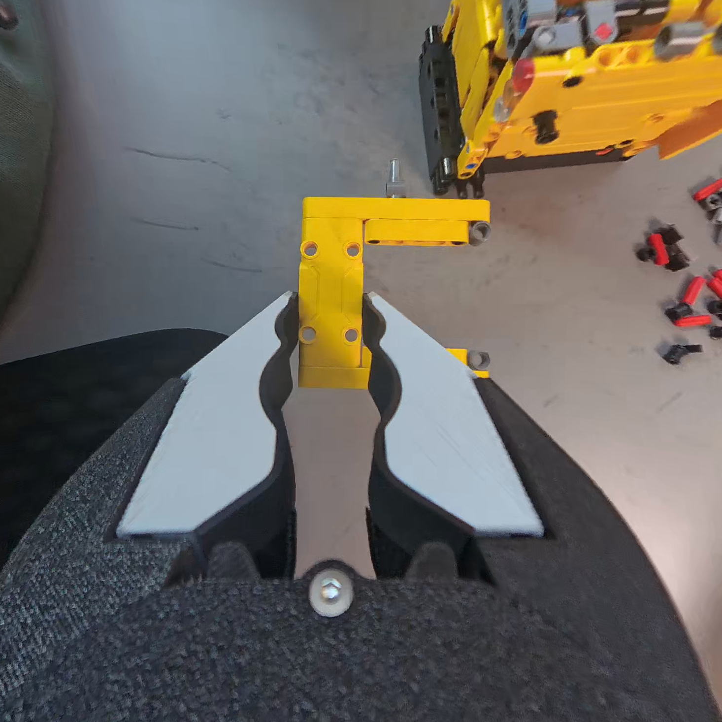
How much distance separates the camera from the spot at pixel (544,588)? Answer: 60 mm
Tell me the distance between the camera and the spot at pixel (388,524). Answer: 79 mm
What's the z-distance of the spot at pixel (487,103) from the camera? Answer: 145 mm
From this vantage point, how far off is the spot at pixel (179,285)? Answer: 198 mm
distance camera the spot at pixel (108,366) Answer: 176 mm
how far apart the spot at pixel (92,29) and the spot at pixel (544,588) Answer: 304 mm
In the actual world, the spot at pixel (23,301) is how far from the spot at pixel (179,285)? Answer: 81 mm
